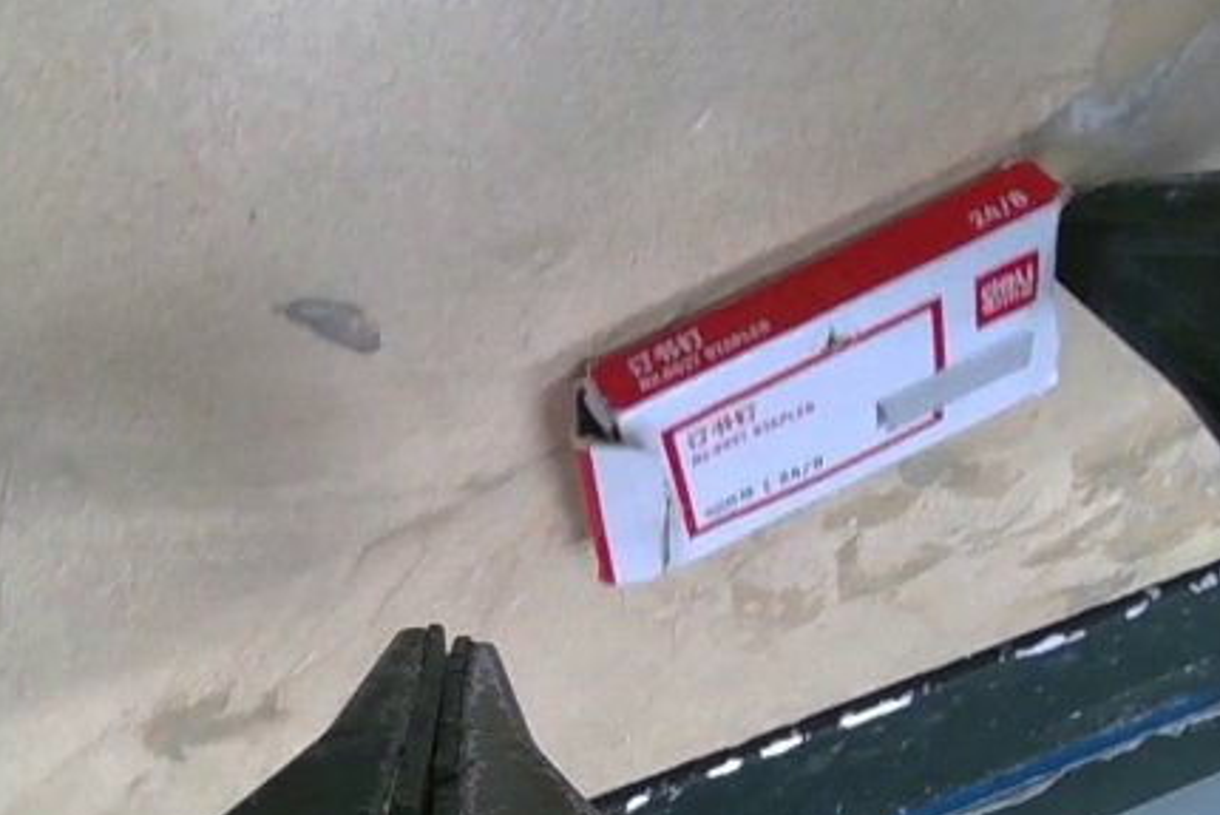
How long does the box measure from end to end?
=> 7.3 cm
